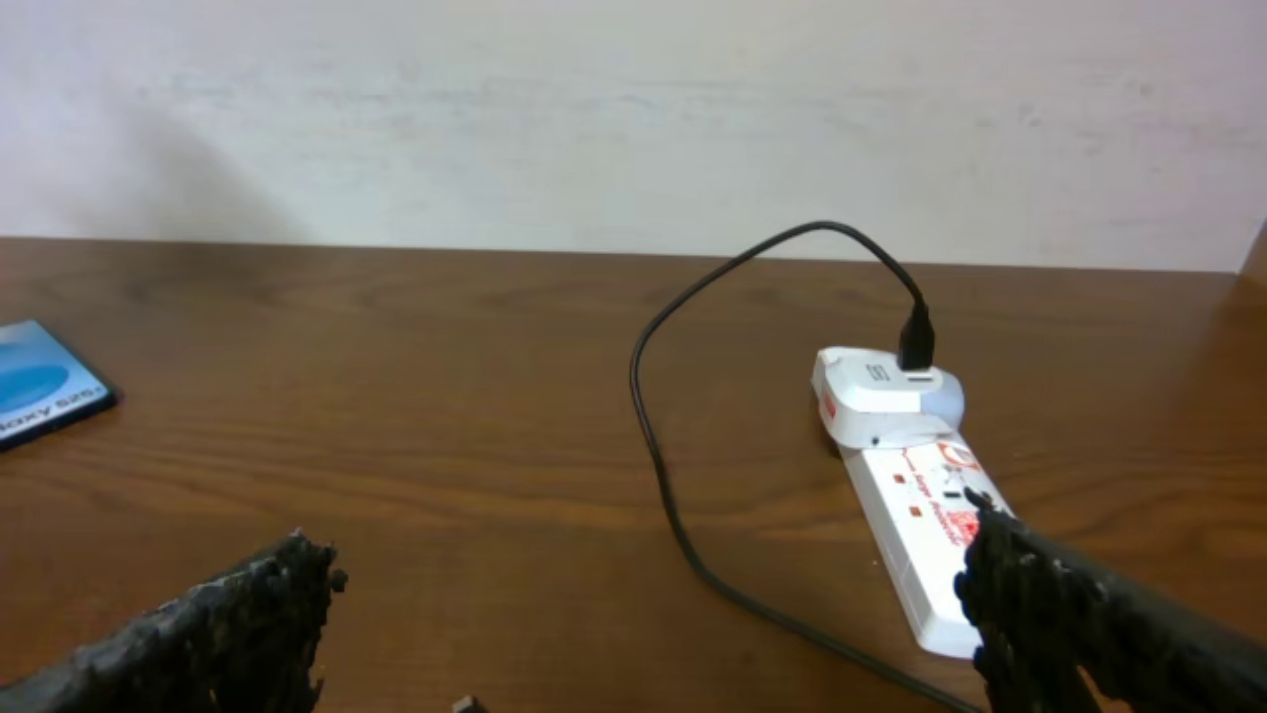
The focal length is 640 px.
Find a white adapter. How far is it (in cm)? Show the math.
Location: (891, 408)
Edge pixels: (866, 516), (980, 467)
Apparent span = sqrt((980 - 866)^2 + (516 - 467)^2) = 124 px
Actual span ≈ 6.1 cm
Depth = focal length * actual span / apparent span = 640 * 6.1 / 124 = 31.5 cm
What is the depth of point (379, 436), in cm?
37.6
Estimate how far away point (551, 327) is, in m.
0.49
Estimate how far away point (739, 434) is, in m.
0.38
